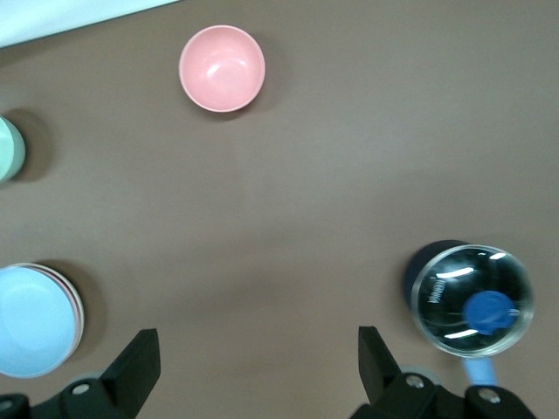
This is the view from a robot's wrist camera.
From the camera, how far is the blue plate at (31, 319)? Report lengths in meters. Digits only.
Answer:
0.621
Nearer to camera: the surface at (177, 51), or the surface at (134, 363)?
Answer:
surface at (134, 363)
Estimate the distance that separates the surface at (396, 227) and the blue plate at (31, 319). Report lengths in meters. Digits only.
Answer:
0.685
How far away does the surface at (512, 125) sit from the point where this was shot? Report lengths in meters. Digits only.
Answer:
0.556
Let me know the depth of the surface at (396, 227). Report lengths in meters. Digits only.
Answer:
0.581
